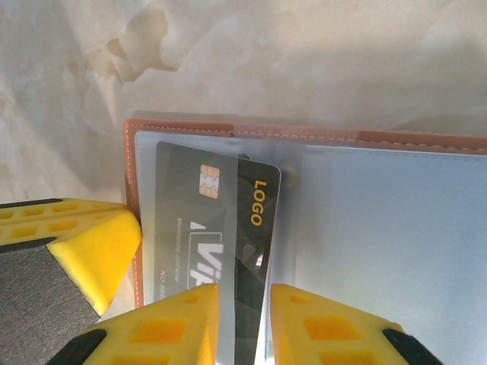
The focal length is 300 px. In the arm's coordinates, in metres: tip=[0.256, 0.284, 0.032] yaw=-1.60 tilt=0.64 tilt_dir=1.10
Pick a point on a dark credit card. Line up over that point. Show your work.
Dark credit card: pixel (228, 220)
Going straight down, the gripper lands at: (262, 284)
Error right in the picture: about -0.014 m
Error up in the picture: about 0.021 m
Picture right, in the arm's axes = (cos(yaw), sin(yaw)) = (cos(-1.60), sin(-1.60)) = (-0.029, -1.000)
Picture up, in the arm's axes = (-sin(yaw), cos(yaw)) = (1.000, -0.029)
Move = error right * picture right + error up * picture up = -0.014 * (-0.029, -1.000) + 0.021 * (1.000, -0.029) = (0.021, 0.013) m
Target = tip + move = (0.256, 0.284) + (0.021, 0.013) = (0.277, 0.297) m
Distance to move = sqrt(0.021^2 + 0.013^2) = 0.025 m
Lined up to begin with (within 0.02 m)? 0.025 >= 0.02, so no
